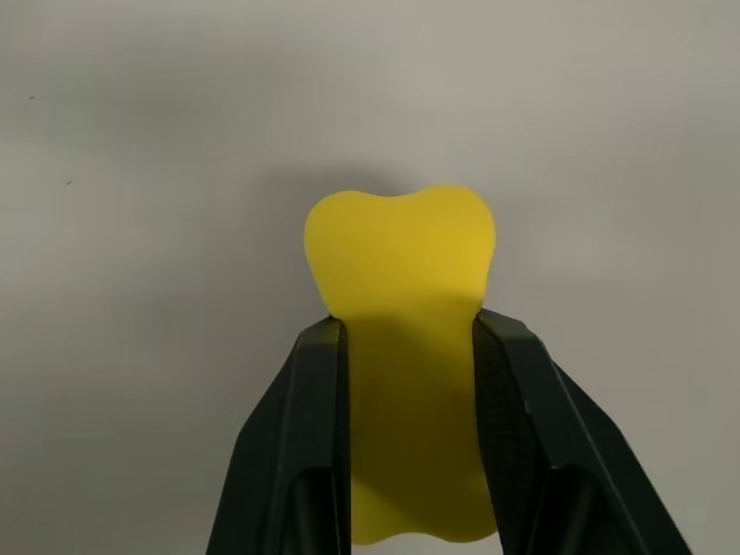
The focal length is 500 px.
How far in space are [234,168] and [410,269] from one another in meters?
0.057

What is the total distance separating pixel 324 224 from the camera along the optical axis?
0.306 ft

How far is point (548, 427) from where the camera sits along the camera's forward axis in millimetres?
64

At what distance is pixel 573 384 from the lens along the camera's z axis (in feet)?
0.232

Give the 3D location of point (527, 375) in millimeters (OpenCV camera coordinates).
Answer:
(22, 14, 71)

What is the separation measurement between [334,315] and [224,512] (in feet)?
0.135

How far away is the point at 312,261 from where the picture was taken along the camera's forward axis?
9.3 cm

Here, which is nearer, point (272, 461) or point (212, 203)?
point (272, 461)

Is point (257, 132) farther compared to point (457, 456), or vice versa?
point (257, 132)

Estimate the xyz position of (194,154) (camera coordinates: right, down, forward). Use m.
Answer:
(-0.043, -0.030, 0.121)

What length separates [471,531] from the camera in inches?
3.42

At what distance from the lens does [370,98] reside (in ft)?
0.426

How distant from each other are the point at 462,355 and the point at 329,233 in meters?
0.033

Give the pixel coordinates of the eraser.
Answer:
(399,259)

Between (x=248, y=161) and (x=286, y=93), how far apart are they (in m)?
0.021

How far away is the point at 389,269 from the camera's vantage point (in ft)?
0.299

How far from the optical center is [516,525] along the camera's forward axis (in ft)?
0.225

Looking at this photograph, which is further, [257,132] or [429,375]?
[257,132]
